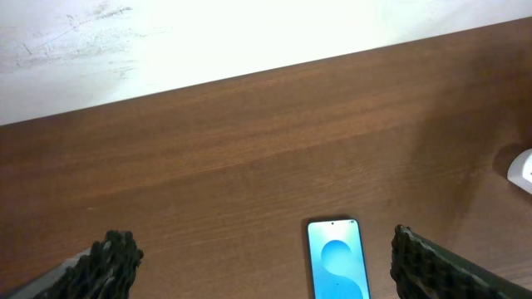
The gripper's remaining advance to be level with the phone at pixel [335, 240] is 0.21 meters.
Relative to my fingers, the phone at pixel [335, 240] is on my right.
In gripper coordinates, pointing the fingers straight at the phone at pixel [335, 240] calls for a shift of 0.10 meters to the right and 0.21 meters down.
